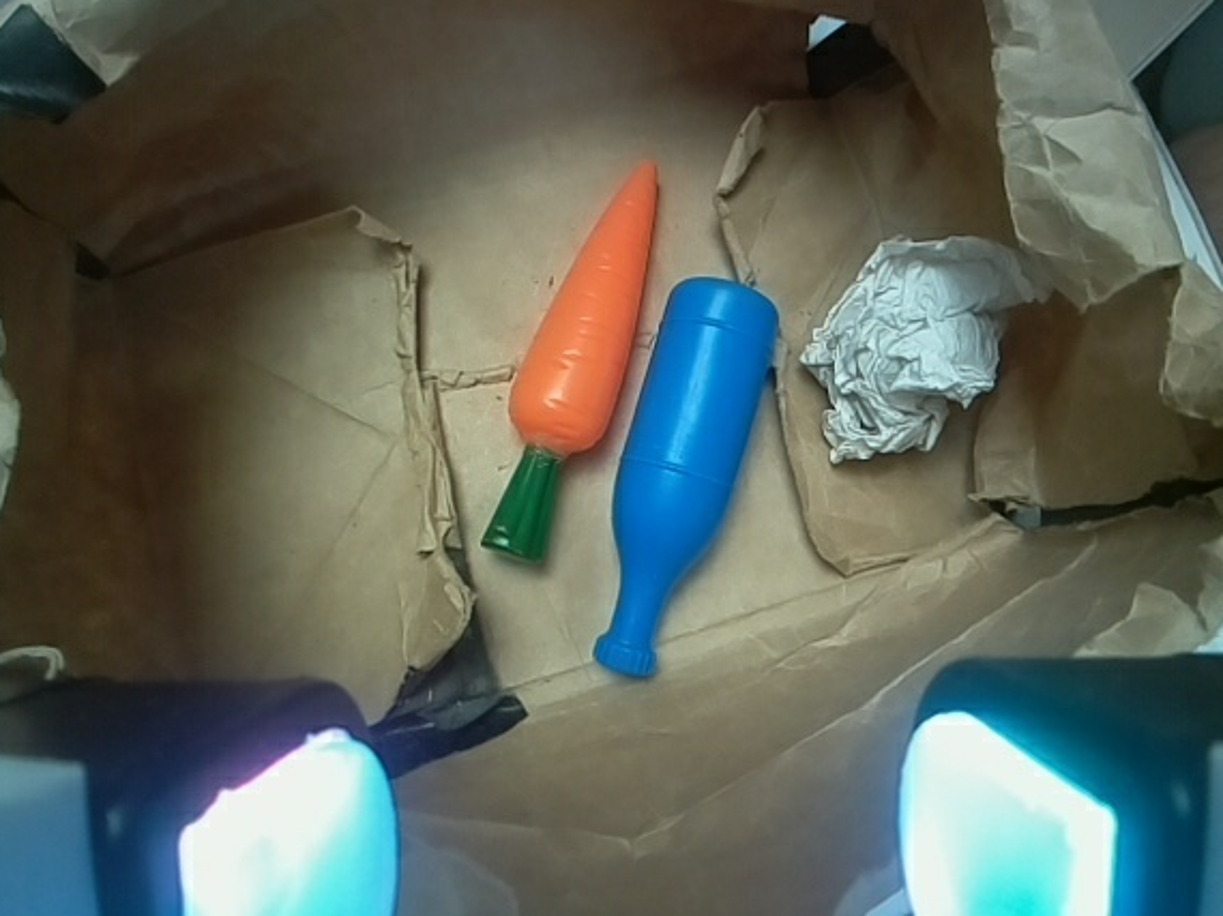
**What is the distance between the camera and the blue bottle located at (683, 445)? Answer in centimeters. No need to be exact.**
19 centimeters

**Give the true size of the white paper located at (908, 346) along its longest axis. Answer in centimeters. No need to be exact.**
7 centimeters

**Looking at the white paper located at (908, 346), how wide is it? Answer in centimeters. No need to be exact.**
4 centimeters

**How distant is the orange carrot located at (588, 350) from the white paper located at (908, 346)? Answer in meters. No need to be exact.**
0.09 meters

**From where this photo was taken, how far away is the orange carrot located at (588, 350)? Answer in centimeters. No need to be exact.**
20 centimeters

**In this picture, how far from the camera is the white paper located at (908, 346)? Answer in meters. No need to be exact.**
0.18 meters

